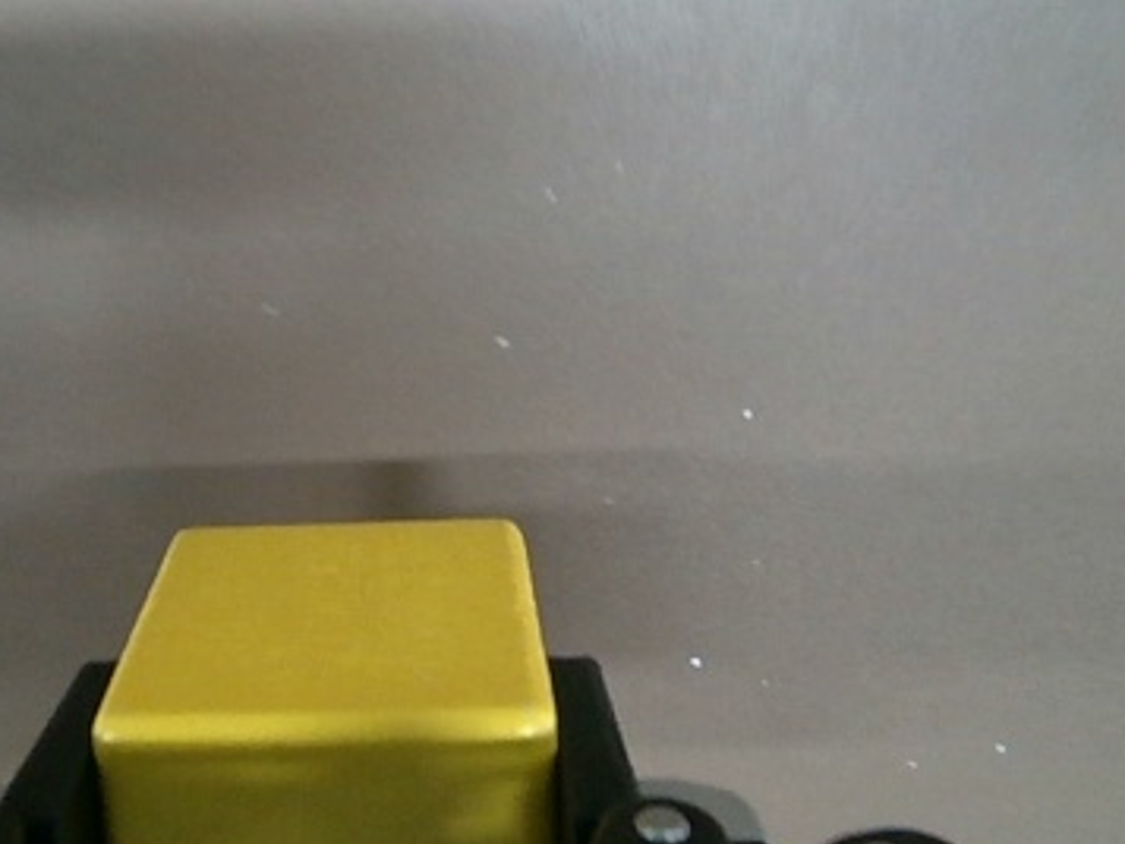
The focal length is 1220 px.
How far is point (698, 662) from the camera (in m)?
0.214
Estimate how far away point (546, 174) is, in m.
0.198
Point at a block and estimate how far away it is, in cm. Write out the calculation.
Location: (326, 732)
Edge pixels: (99, 774), (556, 774)
Apparent size = 556 - 99 = 457 px
Real size ≈ 4.8 cm
Distance = focal length × real size / apparent size = 1220 × 4.8 / 457 = 12.8 cm
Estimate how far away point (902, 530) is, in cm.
21.0
